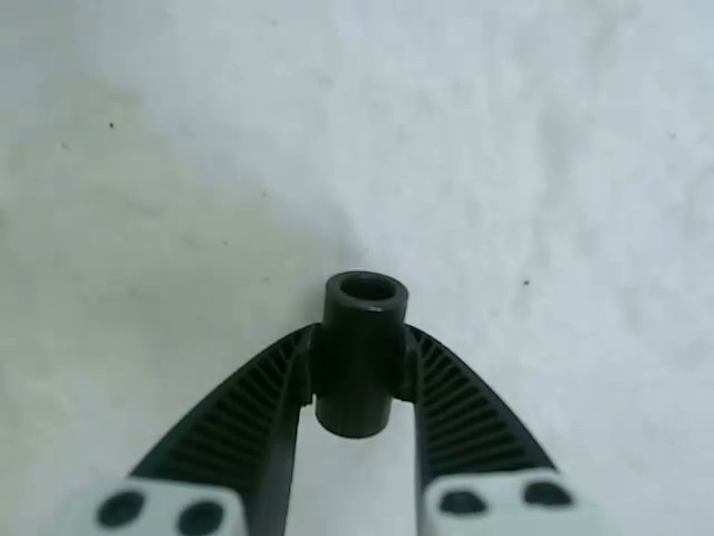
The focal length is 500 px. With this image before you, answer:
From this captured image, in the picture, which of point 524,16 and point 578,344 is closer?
point 524,16

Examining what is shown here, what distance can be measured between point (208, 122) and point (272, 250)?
0.111 feet

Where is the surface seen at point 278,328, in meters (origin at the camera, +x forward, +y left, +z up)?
(0.136, 0.025, -0.016)

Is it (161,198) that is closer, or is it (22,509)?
(161,198)

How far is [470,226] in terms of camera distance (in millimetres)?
123

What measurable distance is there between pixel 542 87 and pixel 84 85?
0.339ft

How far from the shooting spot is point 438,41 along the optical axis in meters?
0.109

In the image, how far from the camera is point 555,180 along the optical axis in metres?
0.119

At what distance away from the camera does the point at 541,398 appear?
14.0 cm

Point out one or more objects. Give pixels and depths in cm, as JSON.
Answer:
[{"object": "sleeve", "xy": [359, 369], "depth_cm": 11.5}]

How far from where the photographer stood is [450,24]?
108 millimetres

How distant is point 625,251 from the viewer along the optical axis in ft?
0.408

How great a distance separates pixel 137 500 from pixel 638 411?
12.8 centimetres

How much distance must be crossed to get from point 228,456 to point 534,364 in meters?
0.086

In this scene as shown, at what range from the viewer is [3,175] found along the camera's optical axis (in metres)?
0.123

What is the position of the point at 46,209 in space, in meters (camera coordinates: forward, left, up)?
(0.126, 0.081, 0.015)

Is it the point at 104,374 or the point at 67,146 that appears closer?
the point at 67,146

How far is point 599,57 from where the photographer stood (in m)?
0.109
